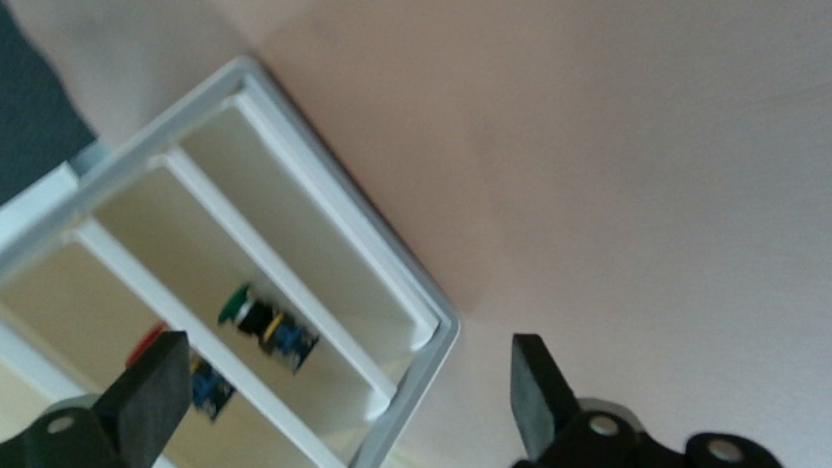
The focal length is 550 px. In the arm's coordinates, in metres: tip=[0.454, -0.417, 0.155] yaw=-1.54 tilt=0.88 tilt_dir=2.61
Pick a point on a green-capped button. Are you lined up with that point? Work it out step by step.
Green-capped button: pixel (267, 323)
Where the gripper would land if lowered vertically: (544, 80)
Gap right in the image ≈ -0.149 m
Gap up in the image ≈ -0.245 m
Image right, in the arm's axes = (cos(yaw), sin(yaw)) = (cos(-1.54), sin(-1.54)) = (0.031, -1.000)
Image up, in the arm's axes = (-sin(yaw), cos(yaw)) = (1.000, 0.031)
Move = gap right * image right + gap up * image up = -0.149 * (0.031, -1.000) + (-0.245) * (1.000, 0.031) = (-0.250, 0.141) m
New position = tip + move = (0.454, -0.417) + (-0.250, 0.141) = (0.204, -0.276) m
Length of the move = sqrt((-0.250)^2 + 0.141^2) = 0.287 m
Lined up (within 0.02 m)? 0.287 >= 0.02, so no
